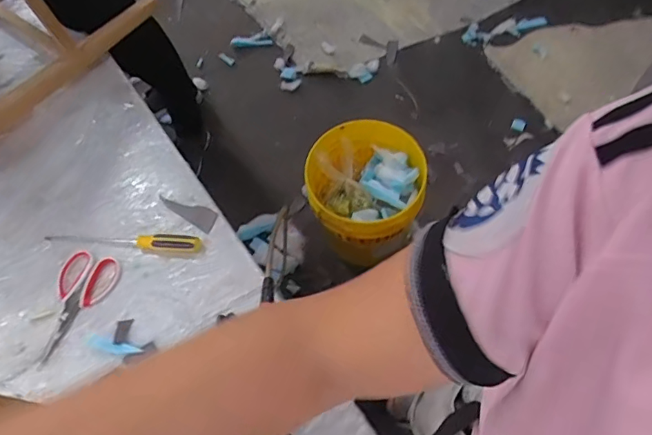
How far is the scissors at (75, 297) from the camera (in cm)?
86.2
